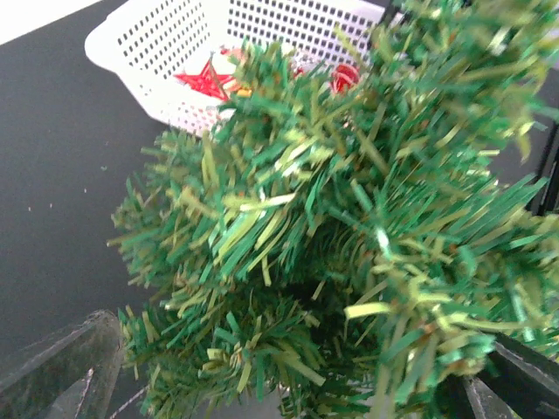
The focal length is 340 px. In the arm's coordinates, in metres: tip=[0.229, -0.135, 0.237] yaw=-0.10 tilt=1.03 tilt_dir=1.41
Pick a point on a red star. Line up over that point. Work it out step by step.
Red star: at (203, 83)
Going straight down, the gripper lands at: (278, 343)
Error right in the image ≈ -0.089 m
Error up in the image ≈ 0.355 m
Image right, in the arm's axes = (cos(yaw), sin(yaw)) = (cos(-0.10), sin(-0.10)) = (0.995, -0.100)
Image up, in the arm's axes = (-sin(yaw), cos(yaw)) = (0.100, 0.995)
Move = error right × image right + error up × image up = -0.089 × (0.995, -0.100) + 0.355 × (0.100, 0.995) = (-0.053, 0.362) m
New position = tip + move = (0.229, -0.135) + (-0.053, 0.362) = (0.176, 0.227) m
Distance to move = √((-0.053)² + 0.362²) = 0.366 m
Already lined up (within 0.02 m)? 0.366 ≥ 0.02, so no
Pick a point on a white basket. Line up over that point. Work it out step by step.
White basket: at (150, 41)
Going straight down, the gripper lands at: (278, 343)
Error right in the image ≈ -0.148 m
Error up in the image ≈ 0.364 m
Image right, in the arm's axes = (cos(yaw), sin(yaw)) = (cos(-0.10), sin(-0.10)) = (0.995, -0.100)
Image up, in the arm's axes = (-sin(yaw), cos(yaw)) = (0.100, 0.995)
Move = error right × image right + error up × image up = -0.148 × (0.995, -0.100) + 0.364 × (0.100, 0.995) = (-0.111, 0.377) m
New position = tip + move = (0.229, -0.135) + (-0.111, 0.377) = (0.118, 0.242) m
Distance to move = √((-0.111)² + 0.377²) = 0.393 m
Already lined up (within 0.02 m)? 0.393 ≥ 0.02, so no
